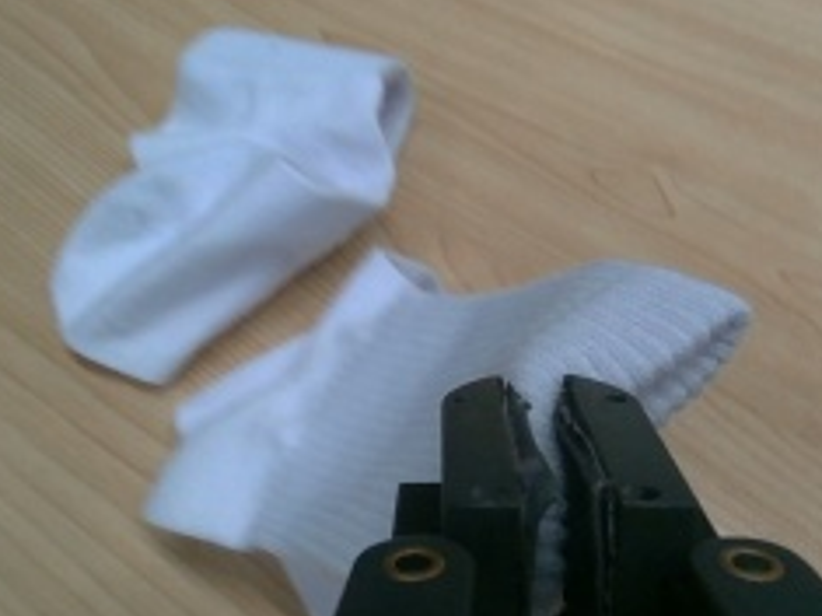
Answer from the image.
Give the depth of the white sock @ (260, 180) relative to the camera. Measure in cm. 21.8 cm
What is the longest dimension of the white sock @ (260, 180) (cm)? 12.4 cm
